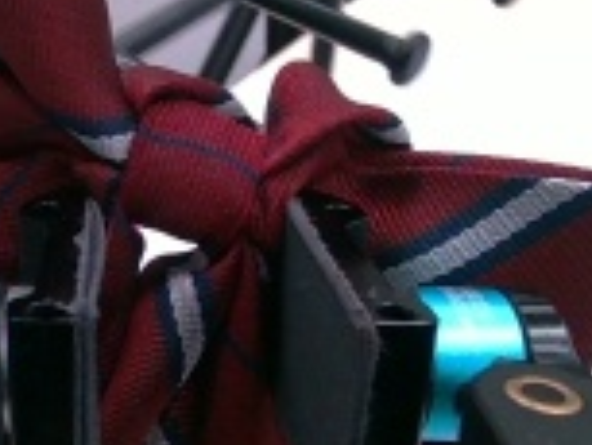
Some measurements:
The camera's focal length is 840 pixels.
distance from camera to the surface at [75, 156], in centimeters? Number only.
8.8
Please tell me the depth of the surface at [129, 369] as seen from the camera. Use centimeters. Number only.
8.8
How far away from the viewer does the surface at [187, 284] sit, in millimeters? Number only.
94
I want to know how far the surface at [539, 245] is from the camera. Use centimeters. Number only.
9.9
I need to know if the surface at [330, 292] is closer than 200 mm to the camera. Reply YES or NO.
YES
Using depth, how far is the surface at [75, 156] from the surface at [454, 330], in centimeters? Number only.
4.2
